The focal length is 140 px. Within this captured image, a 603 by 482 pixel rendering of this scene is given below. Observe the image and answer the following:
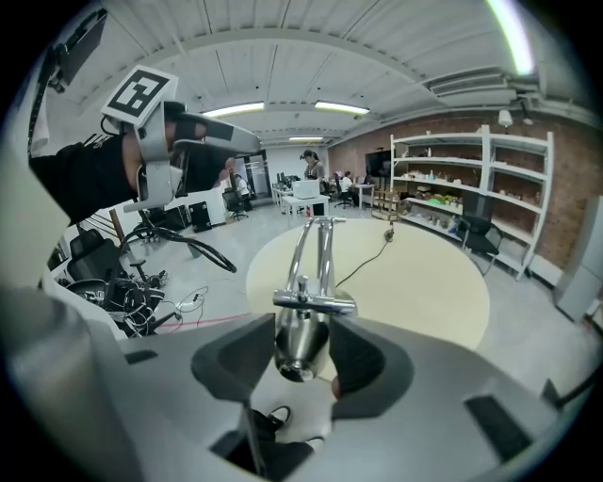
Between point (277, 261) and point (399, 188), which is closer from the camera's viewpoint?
point (277, 261)

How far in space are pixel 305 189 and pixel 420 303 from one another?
184.8 centimetres

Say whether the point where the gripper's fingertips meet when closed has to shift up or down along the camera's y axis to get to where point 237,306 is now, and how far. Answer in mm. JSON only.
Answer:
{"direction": "down", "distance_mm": 577}

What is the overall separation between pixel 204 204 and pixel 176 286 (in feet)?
9.29

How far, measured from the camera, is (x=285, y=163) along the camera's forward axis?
15.746 ft

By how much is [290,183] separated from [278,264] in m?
3.24

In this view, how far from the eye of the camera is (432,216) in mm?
2239

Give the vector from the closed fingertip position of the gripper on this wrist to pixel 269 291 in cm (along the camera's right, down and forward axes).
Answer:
(-9.5, 9.5, 31.3)

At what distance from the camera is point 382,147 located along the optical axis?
301.6cm

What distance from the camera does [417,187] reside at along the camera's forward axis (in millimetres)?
2417

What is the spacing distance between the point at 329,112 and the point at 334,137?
6.404 feet

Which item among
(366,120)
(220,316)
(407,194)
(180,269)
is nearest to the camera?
(220,316)

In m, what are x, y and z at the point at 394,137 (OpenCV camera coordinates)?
(2.363, -2.745, 2.791)

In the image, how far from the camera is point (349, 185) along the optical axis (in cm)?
406.2

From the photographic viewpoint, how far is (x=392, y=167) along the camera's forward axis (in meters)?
2.59

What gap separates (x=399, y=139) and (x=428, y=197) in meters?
1.33

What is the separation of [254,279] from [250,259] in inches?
68.65

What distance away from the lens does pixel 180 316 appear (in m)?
1.08

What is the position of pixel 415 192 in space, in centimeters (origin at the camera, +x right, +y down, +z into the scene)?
(259.1, -118.6, 267.9)

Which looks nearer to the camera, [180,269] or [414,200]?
[180,269]

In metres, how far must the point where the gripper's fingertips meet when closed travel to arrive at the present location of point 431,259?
0.64

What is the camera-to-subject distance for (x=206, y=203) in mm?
3637

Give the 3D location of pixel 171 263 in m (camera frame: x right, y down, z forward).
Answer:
(-2.505, 0.370, 2.107)

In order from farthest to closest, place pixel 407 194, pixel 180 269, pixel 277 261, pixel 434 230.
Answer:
pixel 407 194
pixel 434 230
pixel 180 269
pixel 277 261

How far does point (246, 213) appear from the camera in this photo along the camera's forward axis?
5.03 meters

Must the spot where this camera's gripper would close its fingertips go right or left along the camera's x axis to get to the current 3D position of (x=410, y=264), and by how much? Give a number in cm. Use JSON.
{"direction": "right", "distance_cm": 41.2}

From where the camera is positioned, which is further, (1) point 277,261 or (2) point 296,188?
(2) point 296,188
